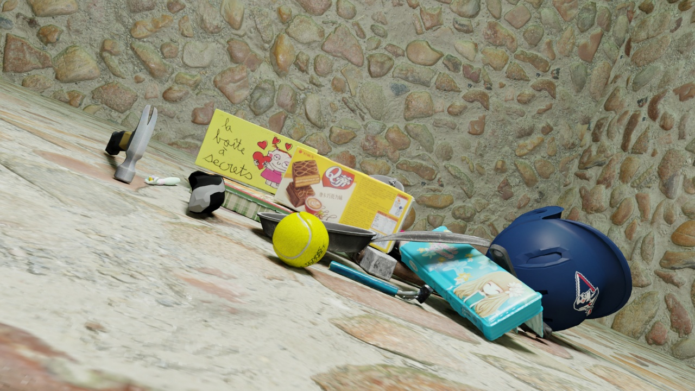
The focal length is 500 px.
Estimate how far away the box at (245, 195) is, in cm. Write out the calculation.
Edge pixels: (190, 175), (284, 216)
Physical size across the line of sight ~ 19.5 cm
Size in pixels = sqrt((284 - 190)**2 + (216 - 175)**2) = 103 px
Distance = focal length * physical size / size in pixels = 500 * 19.5 / 103 = 94.7 cm
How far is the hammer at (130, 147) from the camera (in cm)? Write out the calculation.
Edge pixels: (148, 104), (115, 179)
Physical size across the line of sight ~ 13.8 cm
Size in pixels = sqrt((148 - 115)**2 + (179 - 104)**2) = 82 px
Distance = focal length * physical size / size in pixels = 500 * 13.8 / 82 = 84.1 cm
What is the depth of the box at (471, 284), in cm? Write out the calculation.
Edge pixels: (403, 241), (541, 336)
Physical size across the line of sight ~ 25.5 cm
Size in pixels = sqrt((541 - 403)**2 + (336 - 241)**2) = 168 px
Distance = focal length * physical size / size in pixels = 500 * 25.5 / 168 = 75.9 cm
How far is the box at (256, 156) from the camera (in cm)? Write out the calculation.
Edge pixels: (214, 111), (316, 153)
Physical size across the line of sight ~ 22.6 cm
Size in pixels = sqrt((316 - 214)**2 + (153 - 111)**2) = 110 px
Distance = focal length * physical size / size in pixels = 500 * 22.6 / 110 = 102.7 cm
